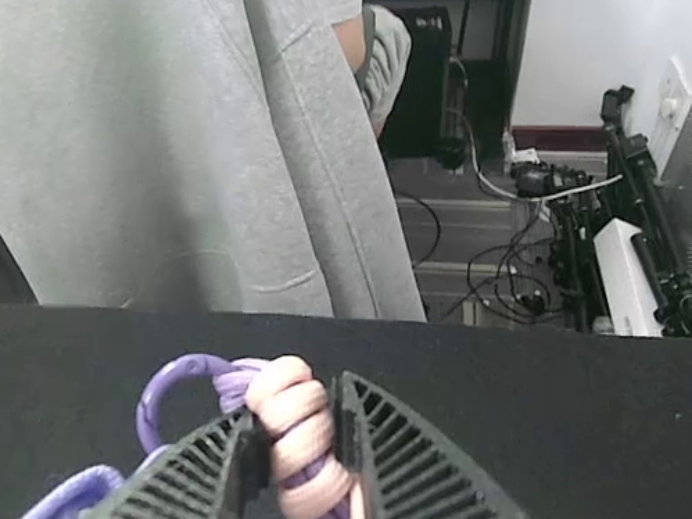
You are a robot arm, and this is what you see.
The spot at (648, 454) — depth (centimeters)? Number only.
30.4
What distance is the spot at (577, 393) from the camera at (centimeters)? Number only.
33.0
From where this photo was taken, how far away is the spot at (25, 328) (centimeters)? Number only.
39.9
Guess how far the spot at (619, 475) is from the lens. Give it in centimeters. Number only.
29.9
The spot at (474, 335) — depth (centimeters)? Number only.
36.1
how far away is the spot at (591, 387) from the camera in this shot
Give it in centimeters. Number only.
33.1
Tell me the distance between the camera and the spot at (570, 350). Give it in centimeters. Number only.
34.8
